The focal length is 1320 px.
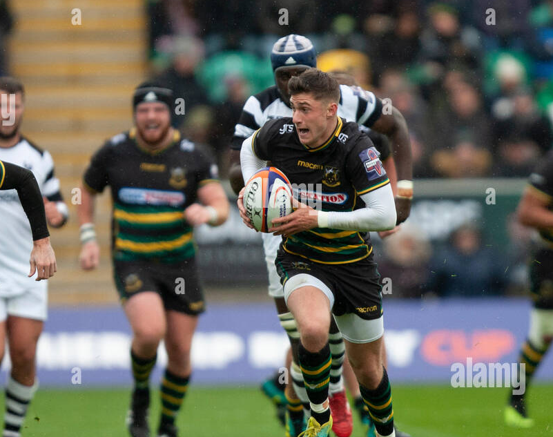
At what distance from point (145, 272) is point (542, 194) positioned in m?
3.61

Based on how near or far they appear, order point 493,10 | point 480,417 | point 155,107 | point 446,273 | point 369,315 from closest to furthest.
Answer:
point 369,315
point 155,107
point 480,417
point 446,273
point 493,10

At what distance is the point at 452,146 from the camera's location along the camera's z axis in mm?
15503

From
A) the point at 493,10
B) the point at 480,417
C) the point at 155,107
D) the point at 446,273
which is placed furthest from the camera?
the point at 493,10

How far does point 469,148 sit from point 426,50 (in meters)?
2.00

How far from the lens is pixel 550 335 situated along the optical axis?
1124cm

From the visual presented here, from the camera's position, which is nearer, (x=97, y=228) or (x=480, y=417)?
(x=480, y=417)

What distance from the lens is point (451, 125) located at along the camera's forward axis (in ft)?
51.7

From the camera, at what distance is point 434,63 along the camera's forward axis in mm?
16614

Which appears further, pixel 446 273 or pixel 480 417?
pixel 446 273

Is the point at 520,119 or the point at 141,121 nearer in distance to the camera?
the point at 141,121

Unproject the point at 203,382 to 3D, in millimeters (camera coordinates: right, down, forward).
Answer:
(-834, 1872, 14991)

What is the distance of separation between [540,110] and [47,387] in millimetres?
7050

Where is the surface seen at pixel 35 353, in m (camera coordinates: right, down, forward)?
(-1.79, 1.00, 9.77)

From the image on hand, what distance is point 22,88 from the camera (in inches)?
374

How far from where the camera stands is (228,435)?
10.6m

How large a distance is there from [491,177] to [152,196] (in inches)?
246

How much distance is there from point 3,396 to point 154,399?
6.08 ft

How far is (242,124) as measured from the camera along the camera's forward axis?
853 cm

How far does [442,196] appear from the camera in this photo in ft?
48.1

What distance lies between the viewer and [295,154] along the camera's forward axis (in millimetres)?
7284

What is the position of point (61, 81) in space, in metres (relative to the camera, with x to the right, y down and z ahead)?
(-3.01, -1.92, 18.46)

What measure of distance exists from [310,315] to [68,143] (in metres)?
11.1
